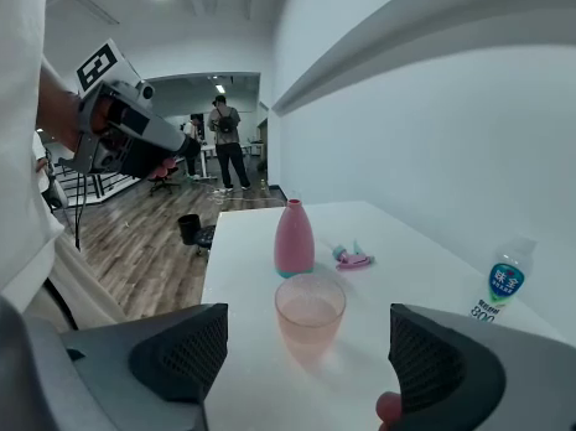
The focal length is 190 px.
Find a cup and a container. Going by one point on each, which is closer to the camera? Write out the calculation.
Cup: at (309, 316), depth ≈ 23.4 cm
Container: at (292, 239), depth ≈ 33.6 cm
Depths: 23.4 < 33.6
Closer to the camera: cup
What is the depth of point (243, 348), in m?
0.223
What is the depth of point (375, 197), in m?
0.835
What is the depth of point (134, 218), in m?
2.134
